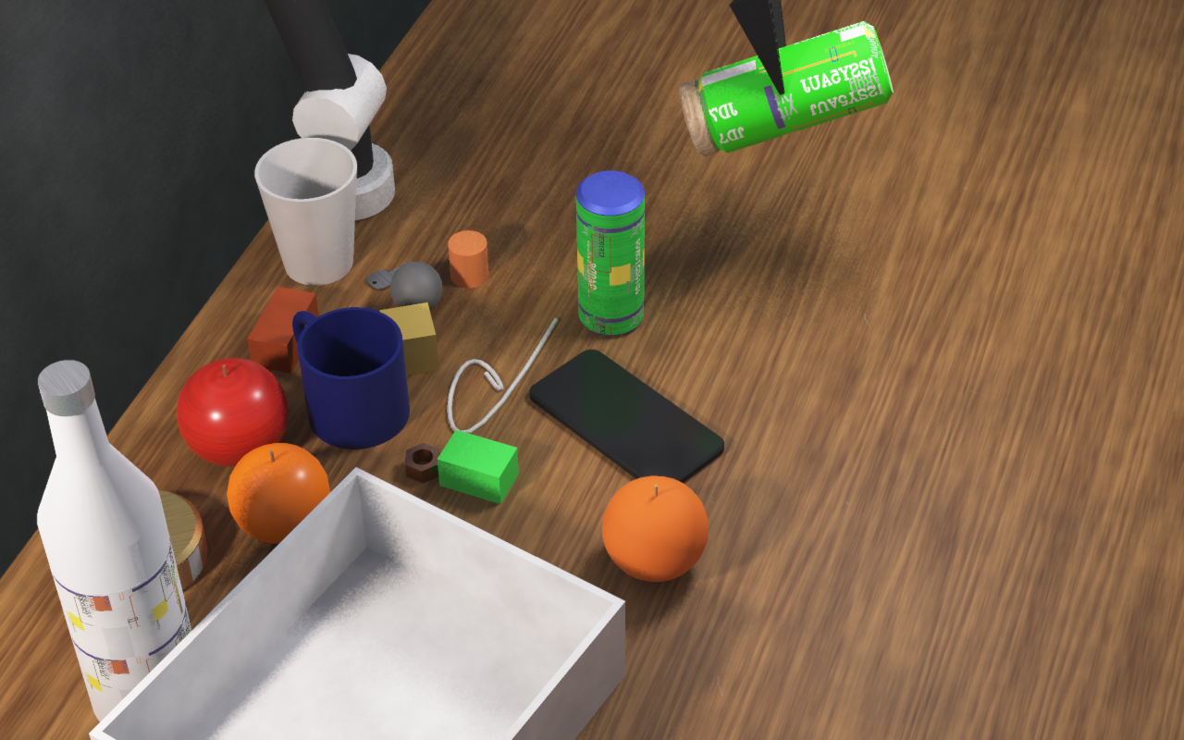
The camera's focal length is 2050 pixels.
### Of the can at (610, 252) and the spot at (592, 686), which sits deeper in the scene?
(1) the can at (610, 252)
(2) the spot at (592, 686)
(1)

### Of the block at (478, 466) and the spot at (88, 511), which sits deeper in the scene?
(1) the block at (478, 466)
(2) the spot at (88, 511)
(1)

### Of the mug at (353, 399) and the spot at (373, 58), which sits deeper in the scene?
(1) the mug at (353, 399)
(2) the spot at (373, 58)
(2)

